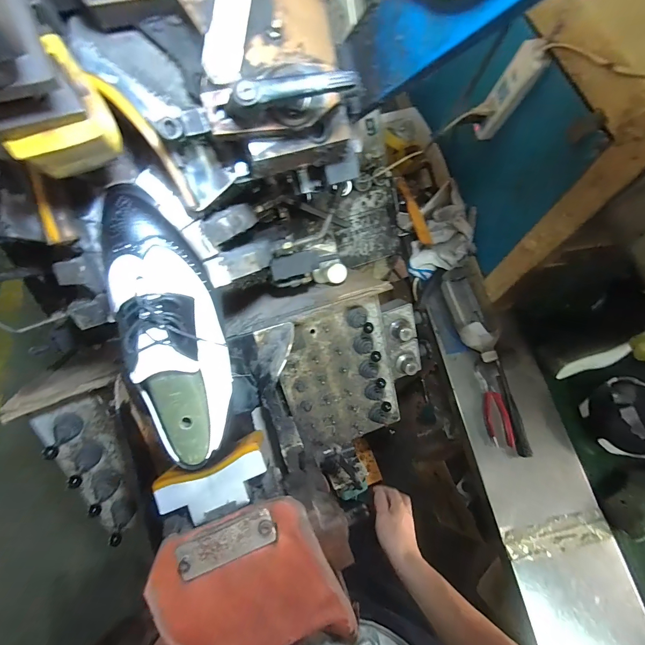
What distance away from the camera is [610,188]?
0.488m

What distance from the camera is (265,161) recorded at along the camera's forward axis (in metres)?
0.324

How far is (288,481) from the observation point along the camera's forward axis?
0.348m

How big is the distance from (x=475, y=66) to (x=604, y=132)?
60.3 cm

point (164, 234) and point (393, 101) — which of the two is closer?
point (164, 234)

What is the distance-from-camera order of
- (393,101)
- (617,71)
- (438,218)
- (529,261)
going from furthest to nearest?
(393,101)
(438,218)
(529,261)
(617,71)

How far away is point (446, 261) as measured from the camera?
81.2 cm

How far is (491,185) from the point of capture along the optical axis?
0.740m

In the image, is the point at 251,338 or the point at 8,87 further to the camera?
the point at 251,338

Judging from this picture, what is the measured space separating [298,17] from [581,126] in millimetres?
465

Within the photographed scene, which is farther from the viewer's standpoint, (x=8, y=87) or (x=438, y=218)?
(x=438, y=218)

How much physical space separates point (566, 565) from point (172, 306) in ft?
2.825

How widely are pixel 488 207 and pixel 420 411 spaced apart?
0.950 metres

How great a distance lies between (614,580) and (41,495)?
1858mm

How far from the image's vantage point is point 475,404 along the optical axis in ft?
2.472

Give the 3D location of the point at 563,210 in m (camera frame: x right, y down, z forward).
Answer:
(0.405, -0.187, 0.567)

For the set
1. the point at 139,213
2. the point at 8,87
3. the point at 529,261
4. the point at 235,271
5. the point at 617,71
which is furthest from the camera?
the point at 529,261

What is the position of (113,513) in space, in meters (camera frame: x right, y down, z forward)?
(-0.411, 0.377, 0.640)

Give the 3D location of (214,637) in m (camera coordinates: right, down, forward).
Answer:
(-0.096, 0.280, 0.285)

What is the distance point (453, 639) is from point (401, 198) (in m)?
0.863

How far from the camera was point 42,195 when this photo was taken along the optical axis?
302 millimetres

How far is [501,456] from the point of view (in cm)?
71.1

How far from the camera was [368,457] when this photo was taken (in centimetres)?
130.2
